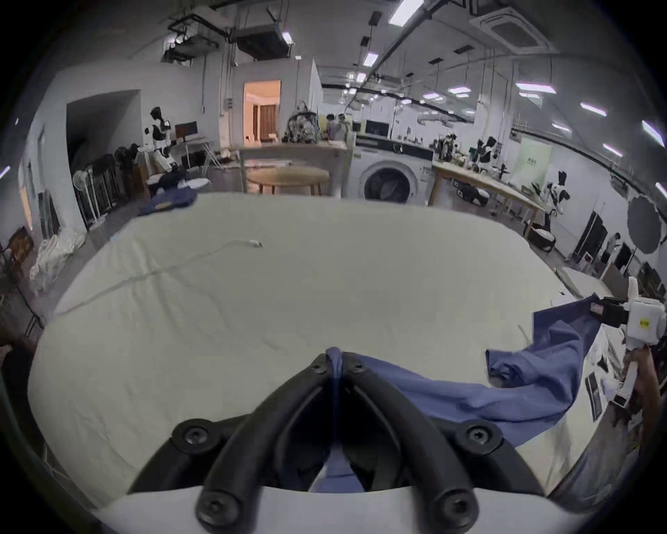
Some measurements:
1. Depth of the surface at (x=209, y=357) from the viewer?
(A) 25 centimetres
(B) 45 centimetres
(A) 25 centimetres
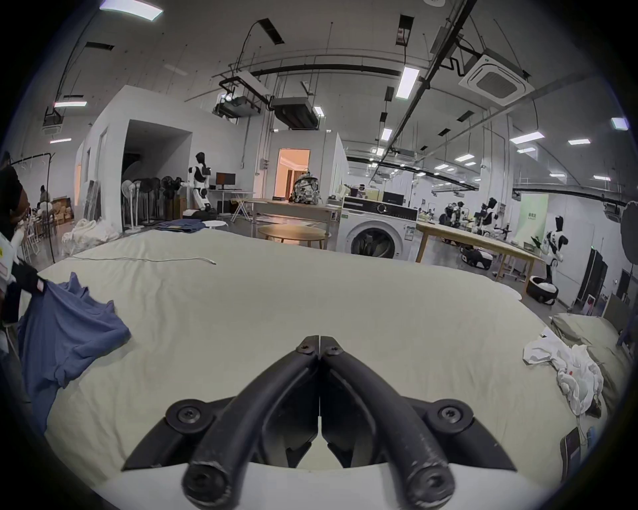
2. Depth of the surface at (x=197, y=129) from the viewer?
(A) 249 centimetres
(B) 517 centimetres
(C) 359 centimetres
(C) 359 centimetres
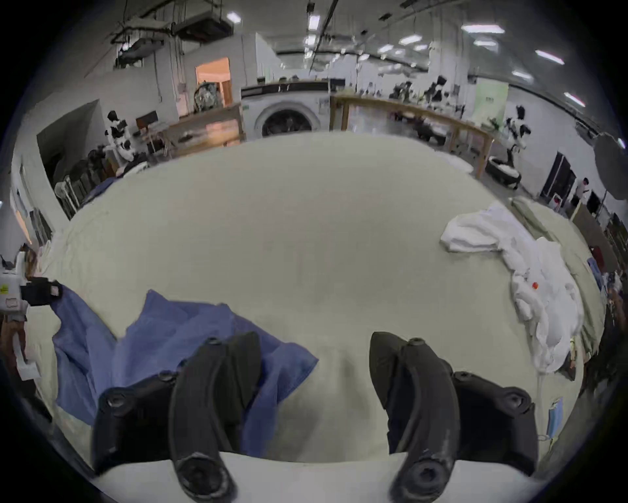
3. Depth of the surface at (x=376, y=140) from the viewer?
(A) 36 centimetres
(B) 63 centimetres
(B) 63 centimetres
